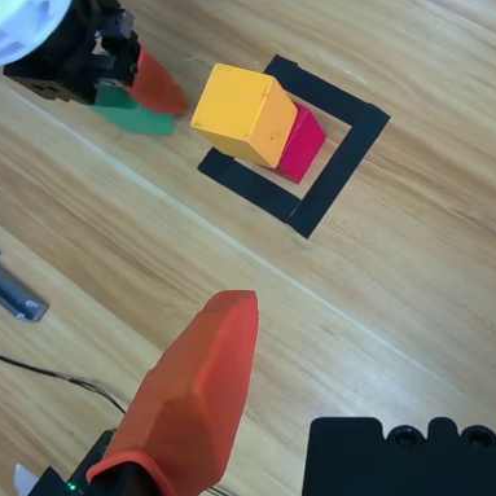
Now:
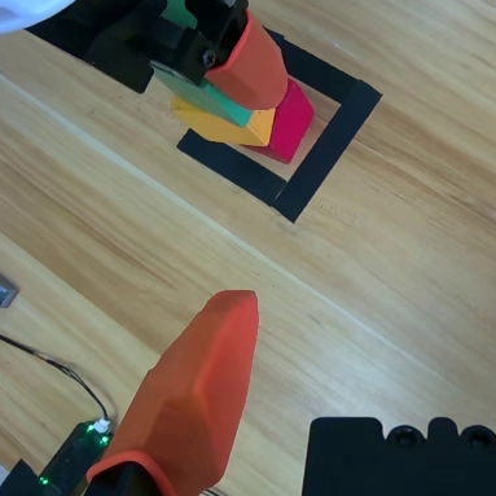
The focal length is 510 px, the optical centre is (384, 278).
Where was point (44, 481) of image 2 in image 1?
[72, 486]
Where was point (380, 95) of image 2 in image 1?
[388, 117]
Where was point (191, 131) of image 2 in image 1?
[212, 153]
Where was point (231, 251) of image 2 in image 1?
[248, 266]
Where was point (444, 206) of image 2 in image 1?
[451, 221]
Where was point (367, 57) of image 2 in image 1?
[375, 82]
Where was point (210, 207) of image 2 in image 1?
[228, 225]
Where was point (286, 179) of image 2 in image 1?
[300, 197]
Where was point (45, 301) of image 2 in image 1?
[74, 315]
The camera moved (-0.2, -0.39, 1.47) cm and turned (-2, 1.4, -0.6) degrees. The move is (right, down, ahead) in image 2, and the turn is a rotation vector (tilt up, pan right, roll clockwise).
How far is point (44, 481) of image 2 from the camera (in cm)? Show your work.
Match in image 1: (72, 486)
Lens distortion: too large to triangulate
Estimated depth ~ 31.6 cm
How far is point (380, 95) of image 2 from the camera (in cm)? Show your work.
Match in image 1: (388, 117)
Lens distortion: small
Without the rotation = (388, 117) rotated by (2, -1.4, 0.6) degrees = (377, 97)
Parallax in x = 377 - 380 = -3 px, too small to triangulate
Estimated depth ~ 33.1 cm
